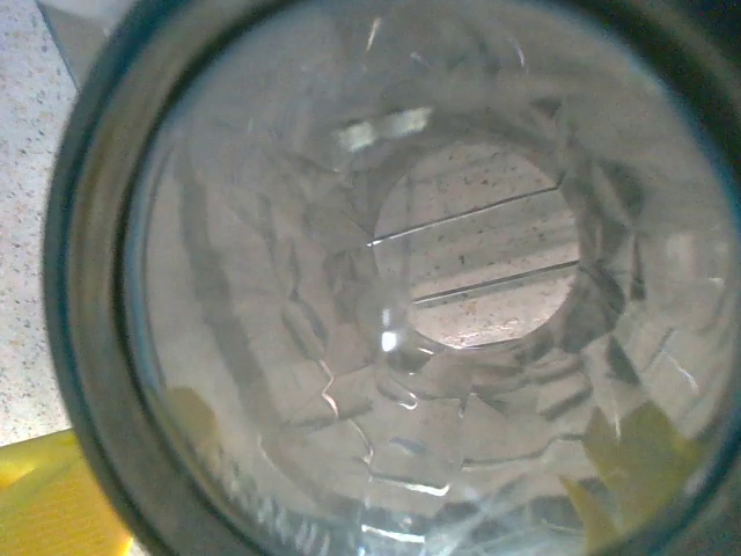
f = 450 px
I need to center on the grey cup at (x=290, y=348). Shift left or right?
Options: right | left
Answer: left
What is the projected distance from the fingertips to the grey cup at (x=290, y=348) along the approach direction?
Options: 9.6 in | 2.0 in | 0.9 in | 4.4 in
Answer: 4.4 in
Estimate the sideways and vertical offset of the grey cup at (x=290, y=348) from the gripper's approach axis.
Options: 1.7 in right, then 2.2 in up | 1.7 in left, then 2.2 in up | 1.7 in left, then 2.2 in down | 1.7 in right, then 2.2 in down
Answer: 1.7 in left, then 2.2 in down
